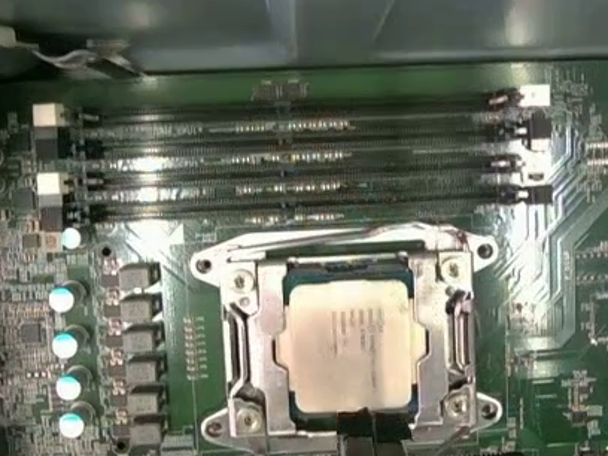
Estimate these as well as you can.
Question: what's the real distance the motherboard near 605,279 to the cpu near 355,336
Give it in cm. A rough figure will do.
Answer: My estimate is 9 cm.

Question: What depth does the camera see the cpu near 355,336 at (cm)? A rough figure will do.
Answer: The camera is 19 cm from the cpu near 355,336.

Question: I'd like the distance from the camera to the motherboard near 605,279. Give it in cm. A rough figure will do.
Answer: Approximately 20 cm.

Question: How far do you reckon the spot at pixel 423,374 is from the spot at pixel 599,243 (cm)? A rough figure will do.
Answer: 8 cm

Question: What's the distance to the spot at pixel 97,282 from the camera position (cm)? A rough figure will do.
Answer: It's 20 cm away.

